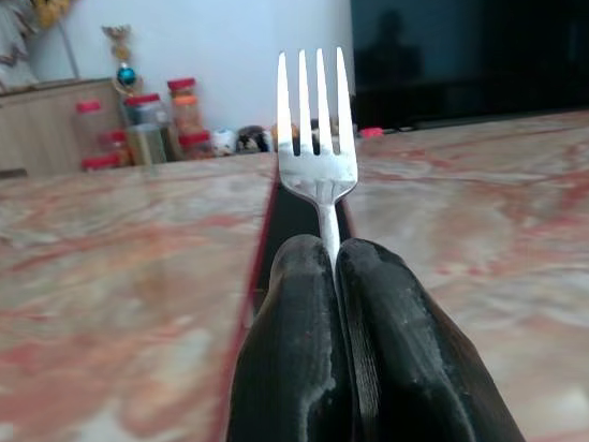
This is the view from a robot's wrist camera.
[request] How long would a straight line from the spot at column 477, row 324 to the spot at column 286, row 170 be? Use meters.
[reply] Roughly 0.228 meters.
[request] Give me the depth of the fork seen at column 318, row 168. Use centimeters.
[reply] Roughly 12.7 centimeters.
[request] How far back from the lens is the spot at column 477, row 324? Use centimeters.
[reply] Roughly 29.6 centimeters.
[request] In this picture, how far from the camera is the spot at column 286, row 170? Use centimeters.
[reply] Roughly 12.7 centimeters.
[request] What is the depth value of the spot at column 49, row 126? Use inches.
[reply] Roughly 45.6 inches.
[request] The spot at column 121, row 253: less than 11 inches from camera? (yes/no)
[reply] No.
